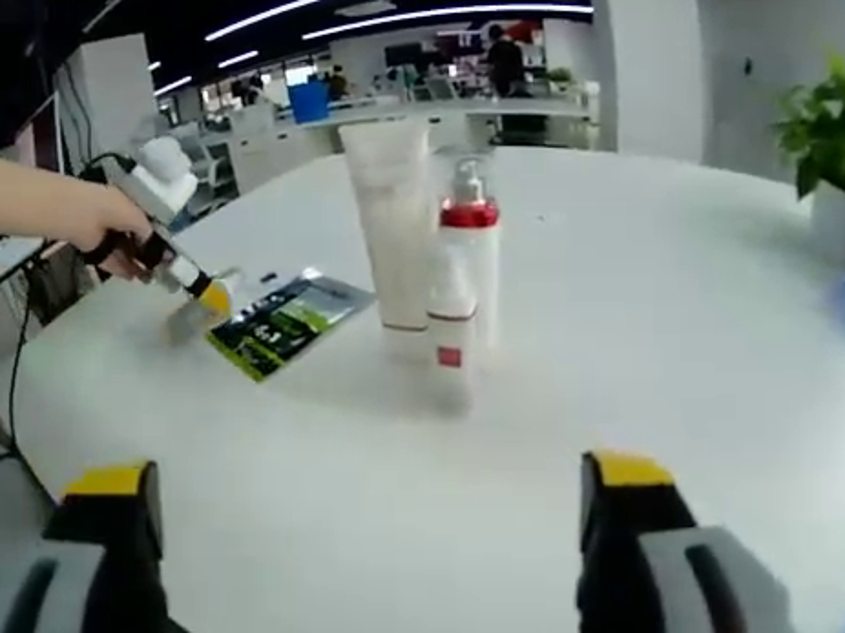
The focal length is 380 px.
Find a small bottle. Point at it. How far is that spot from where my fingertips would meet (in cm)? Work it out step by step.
Where the fingertips would meet: pixel (400, 447), depth ≈ 12.8 cm
Small bottle: pixel (455, 347), depth ≈ 22.4 cm
Ahead = object depth − fingertip depth = 22.4 − 12.8 = 9.6 cm
Right of the fingertips ≈ 4.0 cm
Down from the fingertips ≈ -2.2 cm
Straight-line distance = √(ahead² + right² + down²) = √(9.6² + 4.0² + (-2.2)²) = 10.6 cm
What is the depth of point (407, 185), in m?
0.24
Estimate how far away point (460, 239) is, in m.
0.24
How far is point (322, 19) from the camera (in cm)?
455.4
